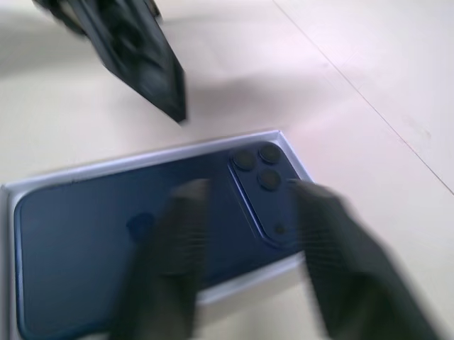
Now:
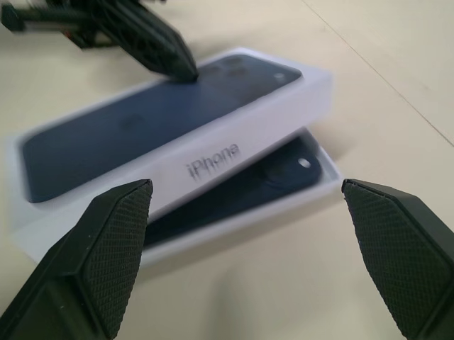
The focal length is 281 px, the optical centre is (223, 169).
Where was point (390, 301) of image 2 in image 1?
on the gripper
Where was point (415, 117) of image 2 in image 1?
[423, 168]
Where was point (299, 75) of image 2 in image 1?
moved
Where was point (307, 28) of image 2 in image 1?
[312, 65]
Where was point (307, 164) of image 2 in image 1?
hidden
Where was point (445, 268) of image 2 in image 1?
on the gripper
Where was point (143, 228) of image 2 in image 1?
on the gripper
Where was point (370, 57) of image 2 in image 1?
[375, 100]
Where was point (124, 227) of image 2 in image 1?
on the gripper
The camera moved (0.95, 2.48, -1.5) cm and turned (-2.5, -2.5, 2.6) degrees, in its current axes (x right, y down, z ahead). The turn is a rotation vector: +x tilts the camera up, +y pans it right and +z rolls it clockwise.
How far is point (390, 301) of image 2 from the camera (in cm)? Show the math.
In image 1: it moves with the camera, so can't triangulate
Estimated depth: about 7.3 cm
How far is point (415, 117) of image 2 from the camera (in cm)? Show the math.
In image 1: (423, 168)
Lens distortion: small
Without the rotation = (423, 168) rotated by (2.5, 2.5, -2.6) degrees = (442, 146)
Shift in y = 146 - 117 = 29 px
Pixels from centre = 146 - 169 = -23 px
Depth = (focal length * move down - pixels from centre * move ahead) / shift = (281 * 2.48 - (-23) * (-1.5)) / 29 = (696.88 - 34.5) / 29 = 662.38 / 29 = 22.8 cm
